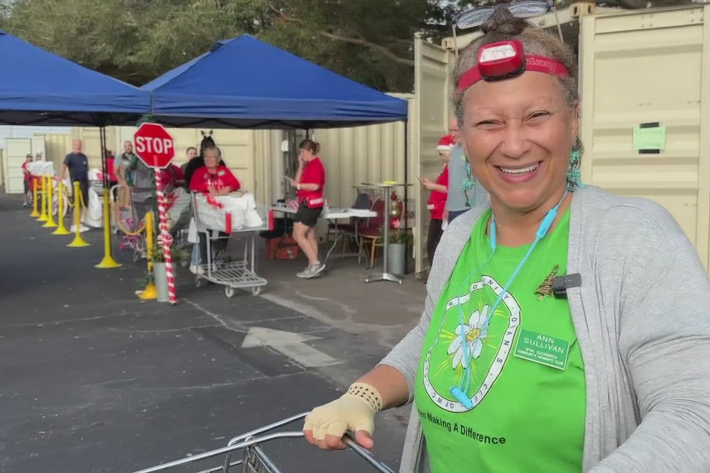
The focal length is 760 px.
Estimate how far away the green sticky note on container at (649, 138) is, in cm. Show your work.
Opposite edges: (632, 138), (666, 138)
True size ≈ 31.0 cm
Size in the image = 666 − 632 = 34 px
Distance = focal length × true size ÷ size in the image = 760 × 31.0 ÷ 34 = 692.9 cm
